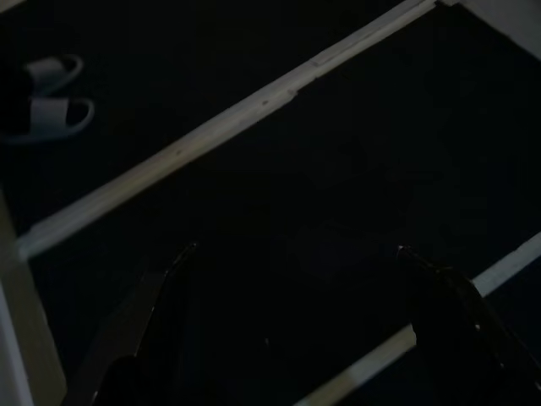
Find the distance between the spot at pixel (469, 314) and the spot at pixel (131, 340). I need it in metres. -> Between the spot at pixel (469, 314) and the spot at pixel (131, 340), the distance is 0.07 metres.
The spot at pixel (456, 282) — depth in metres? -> The distance between the lens and the spot at pixel (456, 282) is 0.08 metres.
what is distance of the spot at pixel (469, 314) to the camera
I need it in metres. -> In this image, the depth of the spot at pixel (469, 314) is roughly 0.08 metres.
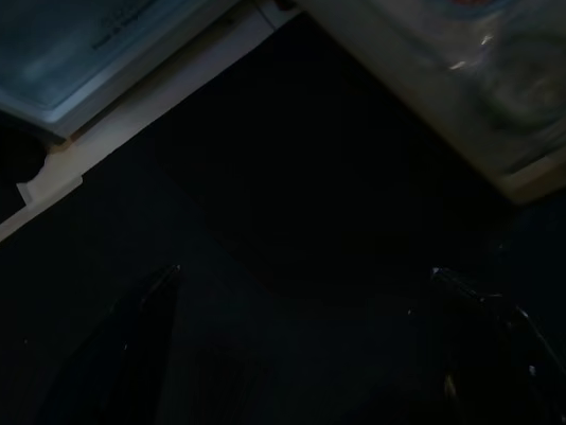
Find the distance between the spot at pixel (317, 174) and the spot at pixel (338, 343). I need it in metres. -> Between the spot at pixel (317, 174) and the spot at pixel (338, 343), the distance is 0.12 metres.
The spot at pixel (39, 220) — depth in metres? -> The distance between the lens and the spot at pixel (39, 220) is 0.38 metres.
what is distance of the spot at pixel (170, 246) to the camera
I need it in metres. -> In this image, the depth of the spot at pixel (170, 246) is roughly 0.34 metres.
